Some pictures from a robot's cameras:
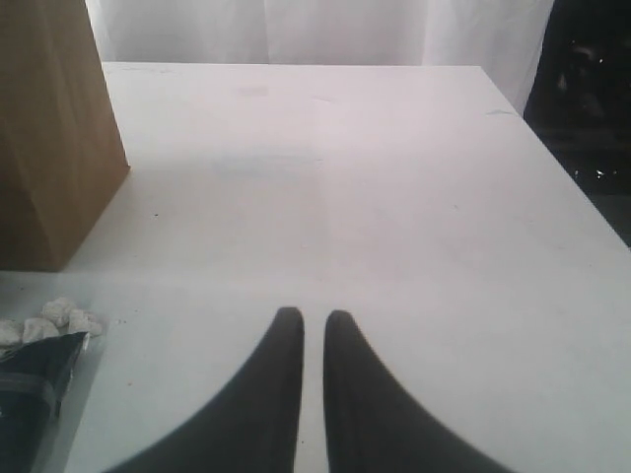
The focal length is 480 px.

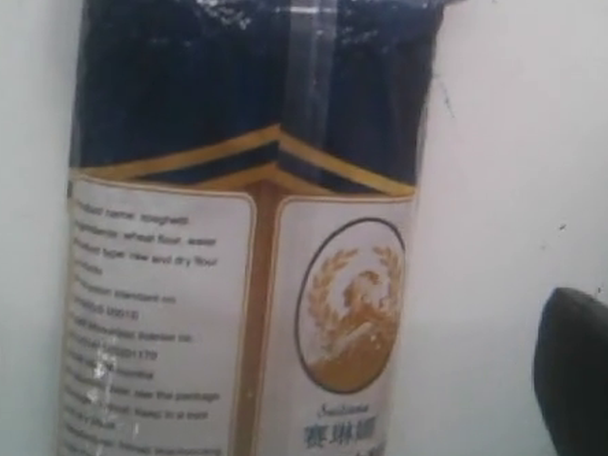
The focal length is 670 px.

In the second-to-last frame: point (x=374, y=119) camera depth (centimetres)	57.3
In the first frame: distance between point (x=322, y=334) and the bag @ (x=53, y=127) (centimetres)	23.4
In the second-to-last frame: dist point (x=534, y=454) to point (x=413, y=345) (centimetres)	8.5
